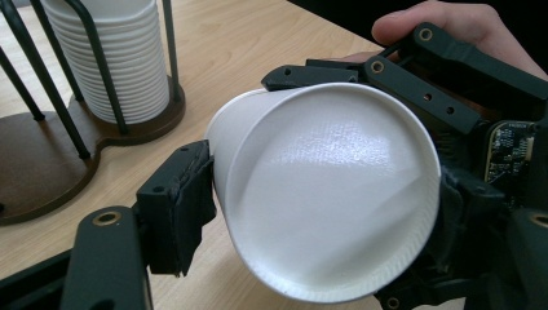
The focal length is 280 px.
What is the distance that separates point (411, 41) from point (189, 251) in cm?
11.2

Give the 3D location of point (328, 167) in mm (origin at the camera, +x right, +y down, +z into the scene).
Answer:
(14, 3, 72)

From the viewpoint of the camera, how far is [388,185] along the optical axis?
0.07 meters

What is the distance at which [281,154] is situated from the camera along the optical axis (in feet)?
0.23

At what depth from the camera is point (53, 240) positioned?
0.650 ft

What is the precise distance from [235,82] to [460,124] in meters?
0.28

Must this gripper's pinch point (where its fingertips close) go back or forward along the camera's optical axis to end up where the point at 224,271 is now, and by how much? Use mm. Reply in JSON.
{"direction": "forward", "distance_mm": 91}

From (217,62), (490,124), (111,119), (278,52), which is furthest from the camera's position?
(278,52)

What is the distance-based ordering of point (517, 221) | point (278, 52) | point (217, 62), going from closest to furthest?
point (517, 221) < point (217, 62) < point (278, 52)

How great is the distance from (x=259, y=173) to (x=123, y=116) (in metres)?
0.22

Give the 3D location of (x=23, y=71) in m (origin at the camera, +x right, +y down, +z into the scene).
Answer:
(-0.266, -0.089, 0.298)

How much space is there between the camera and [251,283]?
0.20m

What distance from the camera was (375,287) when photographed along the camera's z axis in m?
0.07

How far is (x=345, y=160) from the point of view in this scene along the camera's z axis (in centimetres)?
7.2

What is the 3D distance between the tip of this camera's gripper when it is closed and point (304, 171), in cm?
4.1

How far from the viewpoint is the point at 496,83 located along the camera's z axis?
10.4 centimetres

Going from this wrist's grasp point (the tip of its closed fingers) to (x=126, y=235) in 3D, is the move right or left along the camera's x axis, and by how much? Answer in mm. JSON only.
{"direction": "left", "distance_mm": 41}

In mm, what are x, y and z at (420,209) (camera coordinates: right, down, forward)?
(40, 15, 75)

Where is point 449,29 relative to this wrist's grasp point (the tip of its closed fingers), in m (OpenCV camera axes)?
(0.063, -0.059, 0.003)

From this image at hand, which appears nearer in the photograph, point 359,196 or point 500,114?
point 359,196

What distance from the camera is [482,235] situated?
67 mm

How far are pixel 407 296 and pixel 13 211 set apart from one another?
0.825 feet

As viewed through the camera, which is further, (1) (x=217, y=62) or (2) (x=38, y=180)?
(1) (x=217, y=62)

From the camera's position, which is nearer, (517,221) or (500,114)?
(517,221)

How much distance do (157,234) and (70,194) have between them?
7.69 inches

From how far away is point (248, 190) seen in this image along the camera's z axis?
7.1cm

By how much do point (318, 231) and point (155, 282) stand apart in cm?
16.5
